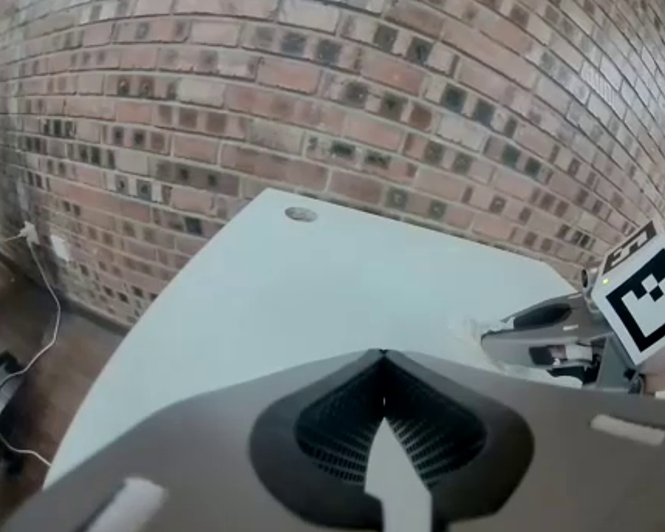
### Estimate the extra distance from the camera to the spot at column 296, row 85 compared with the spot at column 585, row 336.
A. 74.2 centimetres
B. 25.3 centimetres
C. 43.3 centimetres
D. 14.8 centimetres
B

### What's the distance between the spot at column 167, row 294 and the spot at column 255, row 129?
A. 54.5 centimetres
B. 36.4 centimetres
B

### does the spot at column 255, row 129 exceed 20 centimetres in distance from the camera
A. No
B. Yes
B

### What's the z-distance of the spot at column 537, row 200 from the camera?
A. 44.3 centimetres
B. 74.7 centimetres
A

### How far off is the spot at column 316, row 30 from whoever took this picture?
A. 30.2 centimetres
B. 3.3 centimetres
C. 6.8 centimetres
D. 14.4 centimetres
A

